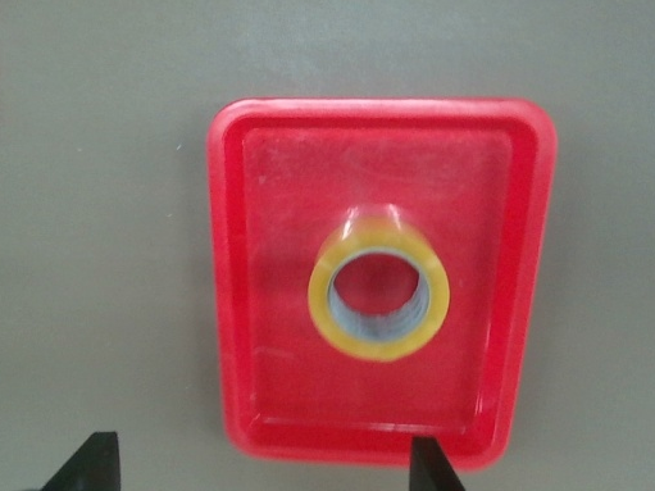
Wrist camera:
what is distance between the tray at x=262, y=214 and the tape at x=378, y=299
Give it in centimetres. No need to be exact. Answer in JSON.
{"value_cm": 13}
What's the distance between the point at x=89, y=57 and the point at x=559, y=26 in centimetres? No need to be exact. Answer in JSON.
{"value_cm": 37}
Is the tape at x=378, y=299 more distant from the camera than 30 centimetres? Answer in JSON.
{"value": true}
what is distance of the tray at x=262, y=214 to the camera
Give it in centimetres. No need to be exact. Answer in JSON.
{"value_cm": 43}
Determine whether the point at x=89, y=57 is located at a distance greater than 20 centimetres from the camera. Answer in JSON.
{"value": true}
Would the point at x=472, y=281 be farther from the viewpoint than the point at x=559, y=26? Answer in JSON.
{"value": true}
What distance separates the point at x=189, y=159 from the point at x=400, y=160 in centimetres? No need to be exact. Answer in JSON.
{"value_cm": 18}
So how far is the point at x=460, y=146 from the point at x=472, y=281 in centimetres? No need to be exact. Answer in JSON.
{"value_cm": 12}
